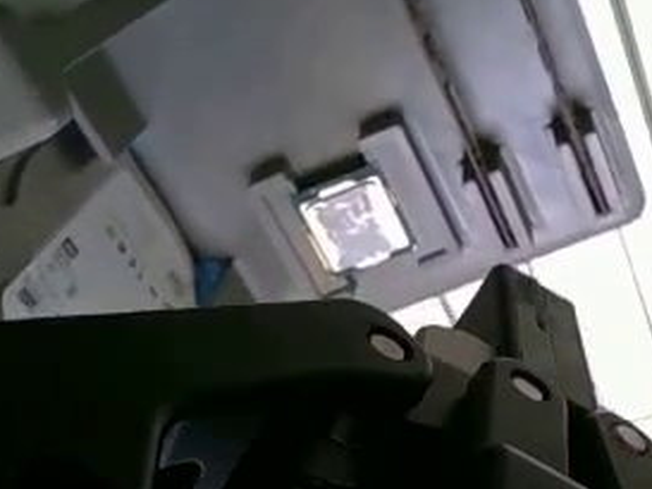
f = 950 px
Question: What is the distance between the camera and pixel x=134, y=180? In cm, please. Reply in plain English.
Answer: In camera coordinates, pixel x=134, y=180 has a depth of 36.7 cm.

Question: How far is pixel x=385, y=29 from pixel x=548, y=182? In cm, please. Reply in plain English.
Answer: From pixel x=385, y=29 to pixel x=548, y=182 it is 8.1 cm.

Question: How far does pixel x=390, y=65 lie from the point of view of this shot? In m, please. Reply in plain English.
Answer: Pixel x=390, y=65 sits 0.346 m from the camera.

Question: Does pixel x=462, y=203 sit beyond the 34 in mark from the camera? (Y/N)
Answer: N.

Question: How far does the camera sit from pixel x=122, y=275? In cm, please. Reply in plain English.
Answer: The depth of pixel x=122, y=275 is 33.5 cm.

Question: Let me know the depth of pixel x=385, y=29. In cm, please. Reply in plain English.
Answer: The range from the camera to pixel x=385, y=29 is 34.1 cm.

